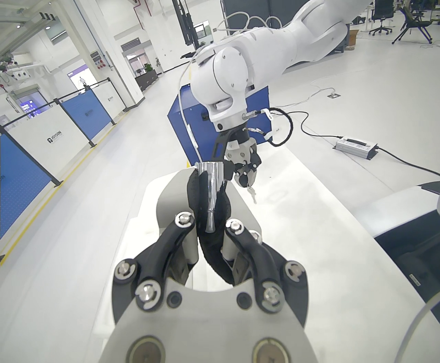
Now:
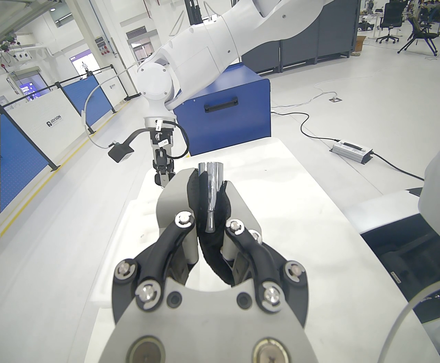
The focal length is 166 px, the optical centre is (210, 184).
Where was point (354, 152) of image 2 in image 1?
[359, 148]
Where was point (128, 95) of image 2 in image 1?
[126, 106]
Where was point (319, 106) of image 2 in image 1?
[317, 104]
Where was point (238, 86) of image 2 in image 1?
hidden
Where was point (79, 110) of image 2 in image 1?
[79, 124]
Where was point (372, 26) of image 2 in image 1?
[363, 19]
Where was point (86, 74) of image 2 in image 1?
[84, 88]
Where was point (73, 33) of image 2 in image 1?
[69, 49]
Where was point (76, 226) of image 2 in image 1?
[81, 241]
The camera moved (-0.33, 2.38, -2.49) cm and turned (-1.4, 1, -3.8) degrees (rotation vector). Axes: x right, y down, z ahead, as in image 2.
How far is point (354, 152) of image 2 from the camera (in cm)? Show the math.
Match in image 1: (359, 148)
Lens distortion: too large to triangulate
Depth by eye ≈ 124.9 cm
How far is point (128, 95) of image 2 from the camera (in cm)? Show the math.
Match in image 1: (126, 106)
Lens distortion: small
Without the rotation = (126, 106) rotated by (1.4, -1, 3.8) degrees = (127, 95)
Parallax in x = 127 − 128 = -1 px, too small to triangulate
Depth by eye ≈ 560.9 cm
